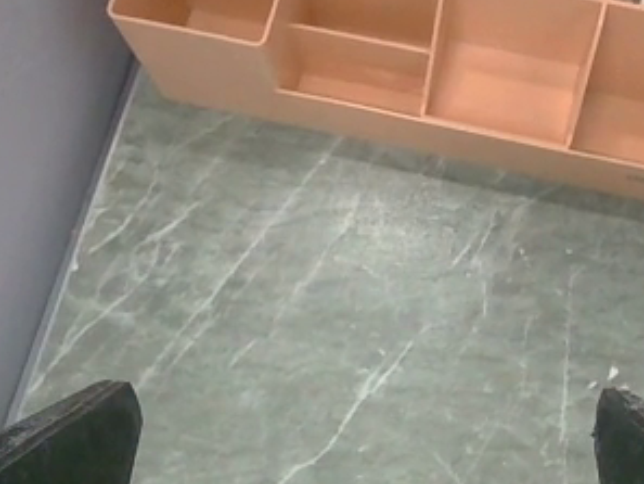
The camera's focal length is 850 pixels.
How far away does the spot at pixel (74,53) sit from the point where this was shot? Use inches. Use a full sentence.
From the lens, the spot at pixel (74,53) is about 19.5 in away.
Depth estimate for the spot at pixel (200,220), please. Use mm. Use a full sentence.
The z-distance from the camera to the spot at pixel (200,220) is 501 mm.
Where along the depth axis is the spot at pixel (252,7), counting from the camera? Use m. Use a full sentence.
The depth of the spot at pixel (252,7) is 0.511 m.
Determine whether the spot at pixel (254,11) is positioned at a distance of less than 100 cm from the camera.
Yes.
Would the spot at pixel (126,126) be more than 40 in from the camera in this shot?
No.
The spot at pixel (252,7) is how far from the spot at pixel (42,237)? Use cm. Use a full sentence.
The distance from the spot at pixel (42,237) to the spot at pixel (252,7) is 18.0 cm.
